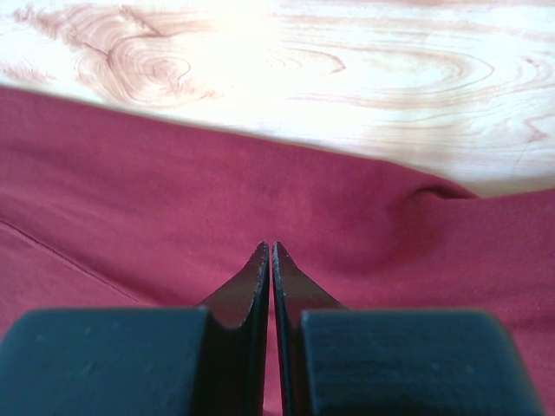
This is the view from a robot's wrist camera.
What distance separates the spot at <448, 36> from the camera? Answer: About 14.1 cm.
dist the spot at <474, 34> to the spot at <448, 36>? Answer: About 1.0 cm.
For the spot at <147, 68> and the spot at <252, 260>, whose distance to the camera is larger? Answer: The spot at <147, 68>.
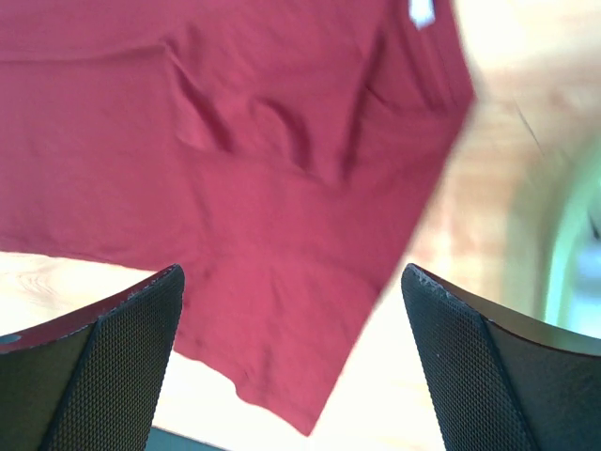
What distance separates the spot at <247, 437> from the camera? Answer: About 40.3 cm.
dist the spot at <584, 192> to the spot at <433, 263>? Answer: About 11.6 cm.
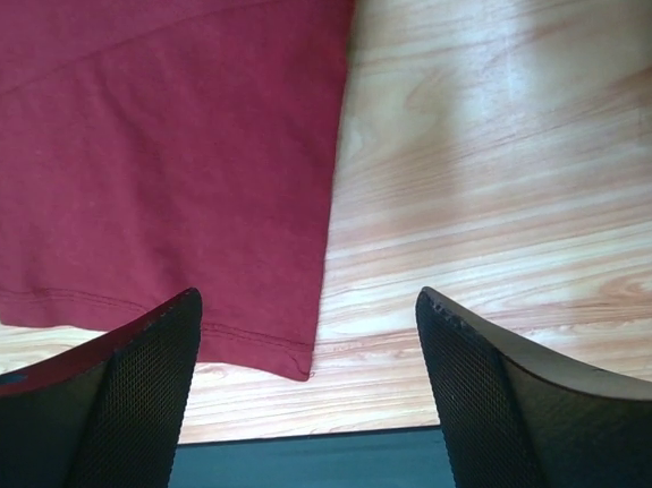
What distance separates the spot at <468, 280> from the camera? Answer: About 19.9 cm.
dist the spot at <126, 414> to the spot at <203, 304>? Answer: About 13.4 cm.
